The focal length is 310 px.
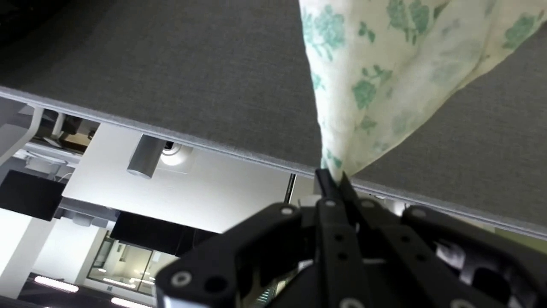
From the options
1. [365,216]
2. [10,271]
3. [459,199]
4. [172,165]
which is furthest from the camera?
[10,271]

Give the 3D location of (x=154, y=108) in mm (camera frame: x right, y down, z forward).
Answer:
(-189, -74, 488)

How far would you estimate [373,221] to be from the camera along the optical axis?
0.115 metres

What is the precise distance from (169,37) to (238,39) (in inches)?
4.74

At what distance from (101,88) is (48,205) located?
3.356 m

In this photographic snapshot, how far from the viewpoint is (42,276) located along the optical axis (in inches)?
182.12

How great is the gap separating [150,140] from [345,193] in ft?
2.160

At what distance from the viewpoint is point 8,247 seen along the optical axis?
12.618 feet

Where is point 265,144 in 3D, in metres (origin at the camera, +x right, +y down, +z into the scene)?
(-0.015, -0.017, 0.473)

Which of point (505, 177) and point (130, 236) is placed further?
point (130, 236)

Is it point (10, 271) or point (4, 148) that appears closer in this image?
point (4, 148)

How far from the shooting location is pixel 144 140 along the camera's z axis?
71.3 centimetres

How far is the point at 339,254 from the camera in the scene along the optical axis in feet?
0.295

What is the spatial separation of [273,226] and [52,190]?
12.654ft

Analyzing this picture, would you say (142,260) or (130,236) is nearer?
(130,236)

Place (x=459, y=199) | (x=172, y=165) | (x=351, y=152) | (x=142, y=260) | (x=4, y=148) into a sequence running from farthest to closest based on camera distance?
(x=142, y=260)
(x=4, y=148)
(x=172, y=165)
(x=459, y=199)
(x=351, y=152)

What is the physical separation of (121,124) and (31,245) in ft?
16.005

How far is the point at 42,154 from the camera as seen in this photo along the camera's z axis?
320.1 cm

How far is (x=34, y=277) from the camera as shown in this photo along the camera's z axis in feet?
15.211

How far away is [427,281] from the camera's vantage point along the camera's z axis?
0.254 feet

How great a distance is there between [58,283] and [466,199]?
5.784m

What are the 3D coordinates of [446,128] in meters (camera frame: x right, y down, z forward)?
(0.270, -0.043, 0.495)

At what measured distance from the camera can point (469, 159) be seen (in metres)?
0.476
